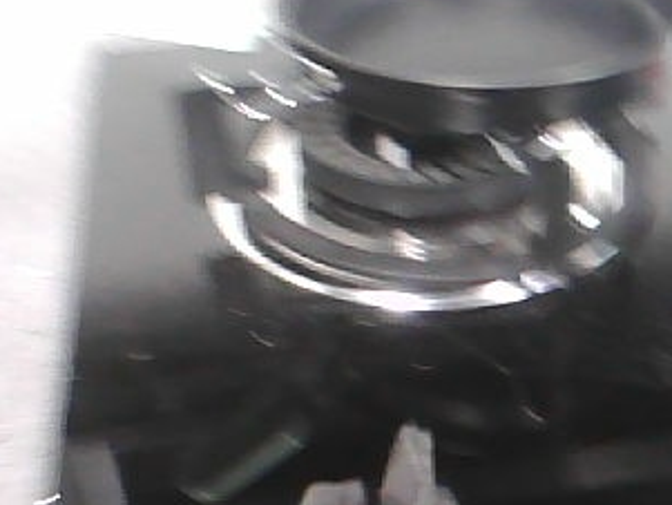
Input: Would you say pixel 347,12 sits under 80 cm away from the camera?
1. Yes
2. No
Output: 1.
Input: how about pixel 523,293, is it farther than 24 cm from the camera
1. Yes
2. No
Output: 1.
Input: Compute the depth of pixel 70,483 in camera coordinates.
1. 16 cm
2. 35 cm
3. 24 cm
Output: 2.
